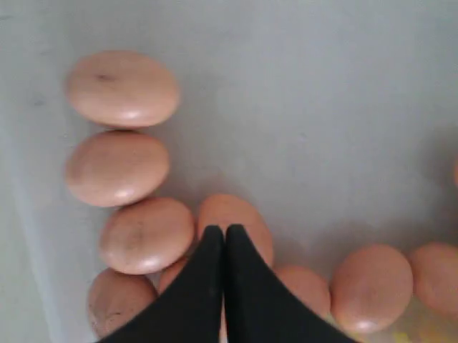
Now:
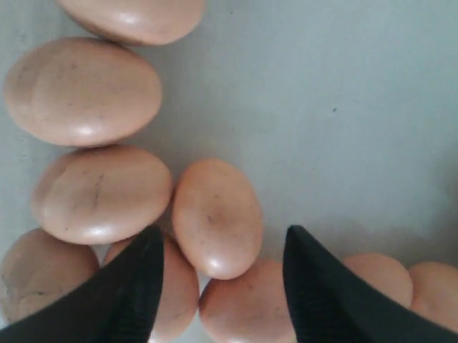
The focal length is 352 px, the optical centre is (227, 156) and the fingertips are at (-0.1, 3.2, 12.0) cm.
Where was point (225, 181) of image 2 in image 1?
[227, 208]
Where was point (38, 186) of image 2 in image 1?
[100, 238]
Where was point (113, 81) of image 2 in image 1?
[132, 156]
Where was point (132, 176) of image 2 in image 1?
[161, 218]
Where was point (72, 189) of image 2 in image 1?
[123, 235]
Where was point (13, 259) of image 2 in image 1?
[95, 292]
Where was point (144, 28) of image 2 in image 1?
[143, 117]
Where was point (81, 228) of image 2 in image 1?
[137, 261]
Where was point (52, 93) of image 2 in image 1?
[95, 174]
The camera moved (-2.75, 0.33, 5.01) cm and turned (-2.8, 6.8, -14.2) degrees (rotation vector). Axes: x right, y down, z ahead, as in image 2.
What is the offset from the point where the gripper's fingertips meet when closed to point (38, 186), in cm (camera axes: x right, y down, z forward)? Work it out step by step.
Match in image 1: (100, 238)
Lens distortion: small
Corrected for the turn = (100, 238) rotated by (2.8, -6.8, 14.2) degrees = (37, 184)
Parallax in y = 184 − 186 = -2 px, too small to triangulate
Estimated depth ≈ 14.2 cm
Right of the camera = (x − centre x) × depth / focal length = (38 − 227) × 14.2 / 352 = -7.6 cm
Down from the camera = (y − centre y) × depth / focal length = (186 − 156) × 14.2 / 352 = 1.2 cm
Offset = (right, down, depth) − fingertips = (-7.6, 1.2, 14.2) − (-0.1, 3.2, 12.0) = (-7.5, -2.0, 2.2) cm
Is that point where the fingertips would close? no
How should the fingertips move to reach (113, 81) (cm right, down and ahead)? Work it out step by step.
Match in image 1: (132, 156)
Lens distortion: small
Corrected for the turn = (132, 156) rotated by (2.8, -6.8, 14.2) degrees = (91, 109)
Parallax in y = 109 − 81 = 28 px
Pixels from centre = 109 − 156 = -47 px
Depth = (focal length × move down − pixels from centre × move ahead) / parallax = (352 × 0.33 − (-47) × 5.01) / 28 = (116.16 − (-235.47)) / 28 = 351.63 / 28 = 12.6 cm
Right of the camera = (x − centre x) × depth / focal length = (113 − 227) × 12.6 / 352 = -4.1 cm
Down from the camera = (y − centre y) × depth / focal length = (81 − 156) × 12.6 / 352 = -2.7 cm
Offset = (right, down, depth) − fingertips = (-4.1, -2.7, 12.6) − (-0.1, 3.2, 12.0) = (-4.0, -5.9, 0.6) cm
Is that point where the fingertips would close? no
